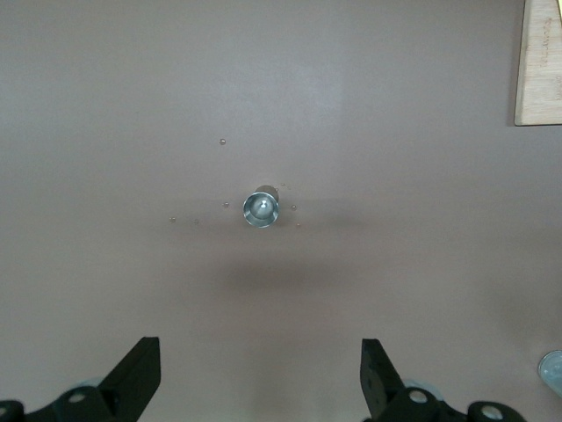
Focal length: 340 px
How far must I translate sideways so my jaws align with the jigger at pixel (261, 208)?

2.1 centimeters to the left to line up with the jigger at pixel (261, 208).

In the gripper frame, what's the up/down move from the current aim to the jigger at pixel (261, 208)?

Shift 4.4 centimeters up to line up.

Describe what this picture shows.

A small shiny metal cup sits on a plain greyish surface with a few tiny droplet-like specks around it, while black gripper fingers show at the bottom, part of a pale wooden board at the top right, and a bluish rounded object at the right edge.

What is the remaining forward travel for the fingers to reach the jigger at pixel (261, 208)?

30.0 centimeters along the approach axis.

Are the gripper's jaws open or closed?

open

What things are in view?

small metal cup, pale wooden board, bluish rounded object, tiny specks, black gripper fingers

